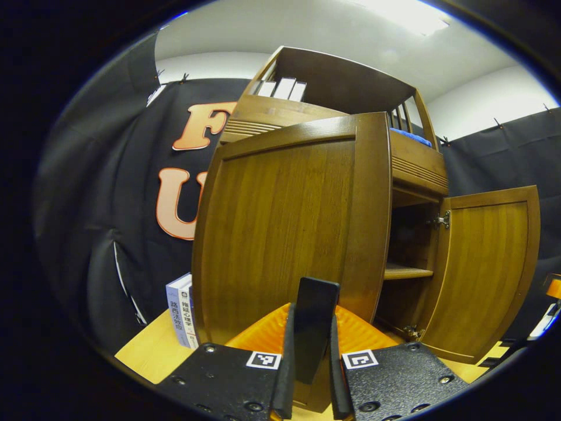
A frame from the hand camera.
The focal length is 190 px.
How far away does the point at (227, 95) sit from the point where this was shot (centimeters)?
Roughly 77.5 centimeters.
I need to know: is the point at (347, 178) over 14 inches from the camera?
no
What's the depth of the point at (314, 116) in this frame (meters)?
Roughly 0.337 meters.
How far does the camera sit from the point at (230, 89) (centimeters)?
Around 78.6 centimeters.
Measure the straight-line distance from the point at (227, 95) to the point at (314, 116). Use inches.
It's about 28.8 inches.
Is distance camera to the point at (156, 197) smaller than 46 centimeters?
no
